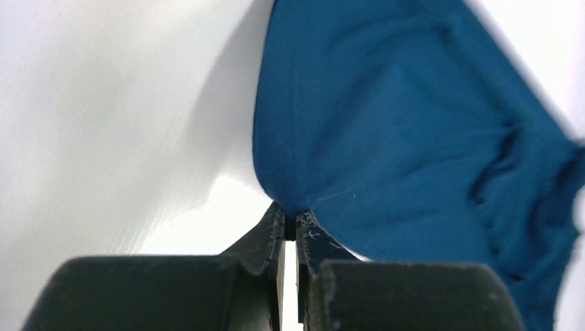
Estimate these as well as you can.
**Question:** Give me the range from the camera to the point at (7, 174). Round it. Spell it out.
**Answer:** twenty centimetres

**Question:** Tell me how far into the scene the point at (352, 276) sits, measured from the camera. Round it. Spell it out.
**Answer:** three centimetres

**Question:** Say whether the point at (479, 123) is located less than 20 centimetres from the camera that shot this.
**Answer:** no

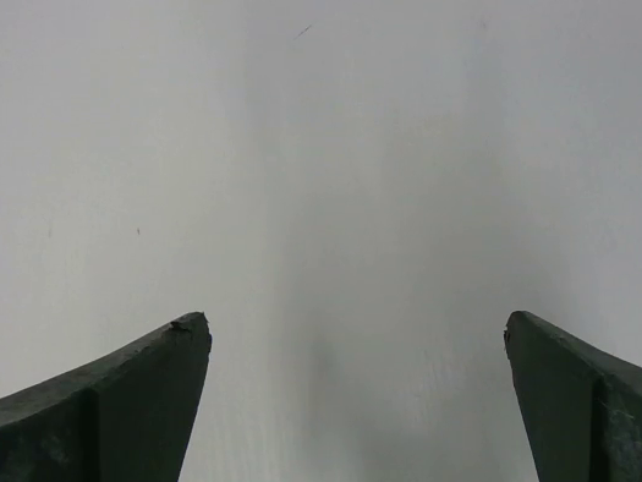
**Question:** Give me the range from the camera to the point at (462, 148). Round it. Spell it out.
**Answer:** twenty-nine centimetres

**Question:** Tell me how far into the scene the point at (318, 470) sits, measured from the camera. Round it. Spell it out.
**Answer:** twenty-six centimetres

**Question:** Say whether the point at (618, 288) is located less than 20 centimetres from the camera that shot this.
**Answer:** no

